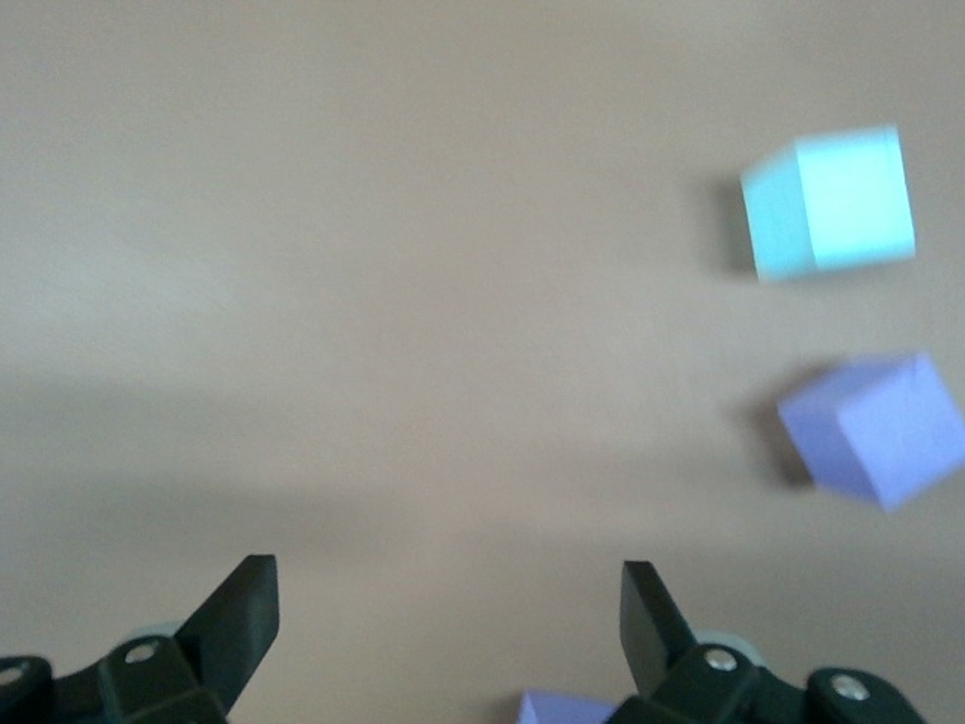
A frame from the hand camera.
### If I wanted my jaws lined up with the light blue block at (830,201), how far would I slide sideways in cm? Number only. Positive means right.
+19.0

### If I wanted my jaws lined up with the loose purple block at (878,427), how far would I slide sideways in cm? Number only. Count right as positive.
+21.6

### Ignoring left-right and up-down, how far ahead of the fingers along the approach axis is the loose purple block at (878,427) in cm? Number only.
14.3

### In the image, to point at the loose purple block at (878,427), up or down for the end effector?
up

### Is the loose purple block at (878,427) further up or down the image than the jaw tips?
up

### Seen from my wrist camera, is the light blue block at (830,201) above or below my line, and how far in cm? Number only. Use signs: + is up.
+13.7

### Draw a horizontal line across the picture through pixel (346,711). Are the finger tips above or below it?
above

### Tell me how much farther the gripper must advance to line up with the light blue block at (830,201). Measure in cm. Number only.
15.3

